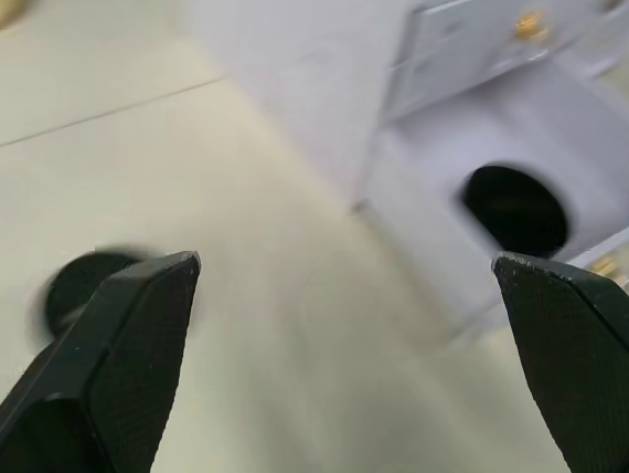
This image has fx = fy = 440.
Q1. Which is farther from the spot the photo was taken from, the surface at (379, 241) or the surface at (288, 413)?
A1. The surface at (379, 241).

Q2. Which is farther from the spot the photo was taken from, the surface at (610, 8) or the surface at (523, 181)?
A2. The surface at (610, 8).

Q3. Work out how far the surface at (317, 103) is from the camera's viewpoint. In cm, please.
A3. Roughly 22.0 cm.

